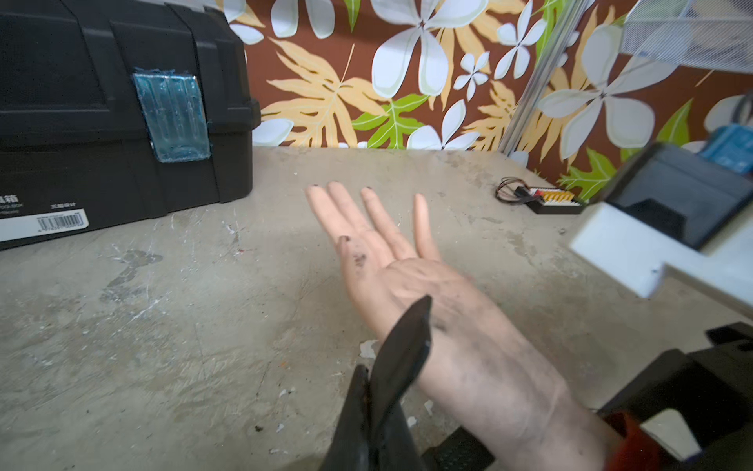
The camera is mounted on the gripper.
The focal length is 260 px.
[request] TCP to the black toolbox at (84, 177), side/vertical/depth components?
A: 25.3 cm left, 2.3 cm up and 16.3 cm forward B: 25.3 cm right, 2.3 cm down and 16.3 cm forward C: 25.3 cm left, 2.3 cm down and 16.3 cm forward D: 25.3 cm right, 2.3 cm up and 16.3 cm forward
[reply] A: 25.3 cm left, 2.3 cm up and 16.3 cm forward
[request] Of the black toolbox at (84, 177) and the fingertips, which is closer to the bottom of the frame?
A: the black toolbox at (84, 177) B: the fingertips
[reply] B: the fingertips
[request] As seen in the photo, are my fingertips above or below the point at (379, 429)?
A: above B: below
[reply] A: above
